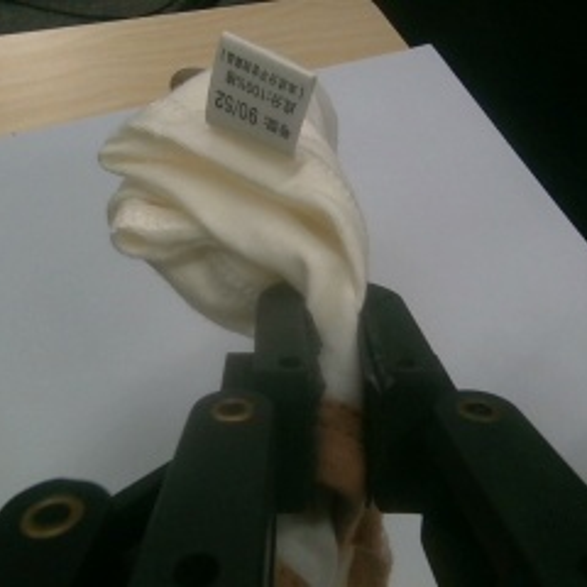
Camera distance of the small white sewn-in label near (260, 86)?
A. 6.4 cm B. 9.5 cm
B
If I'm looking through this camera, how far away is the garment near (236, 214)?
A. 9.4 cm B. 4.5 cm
A
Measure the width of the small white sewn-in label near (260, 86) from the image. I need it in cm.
1.8 cm
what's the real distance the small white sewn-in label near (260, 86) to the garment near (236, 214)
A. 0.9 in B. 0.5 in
A
